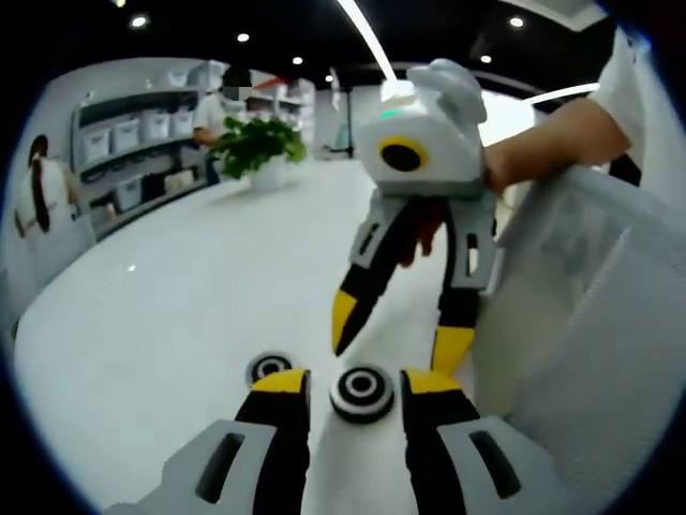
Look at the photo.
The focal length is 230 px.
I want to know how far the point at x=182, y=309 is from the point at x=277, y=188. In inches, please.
Roughly 25.3 in
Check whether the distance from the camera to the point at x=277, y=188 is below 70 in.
Yes
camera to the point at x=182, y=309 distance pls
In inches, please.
Roughly 8.6 in
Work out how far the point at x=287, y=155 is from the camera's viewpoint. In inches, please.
Roughly 28.4 in
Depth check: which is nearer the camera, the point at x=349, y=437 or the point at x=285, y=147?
The point at x=349, y=437
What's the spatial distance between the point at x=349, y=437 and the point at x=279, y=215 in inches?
Roughly 18.8 in
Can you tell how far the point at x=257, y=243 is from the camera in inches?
Roughly 14.7 in
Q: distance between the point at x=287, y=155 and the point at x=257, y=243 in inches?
Roughly 19.5 in
